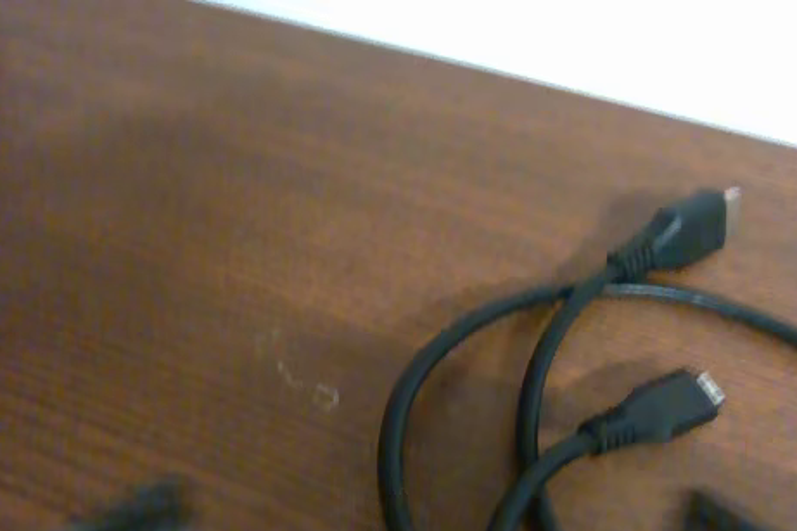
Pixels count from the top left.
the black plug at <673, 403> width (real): 0.017 m
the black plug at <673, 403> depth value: 0.162 m
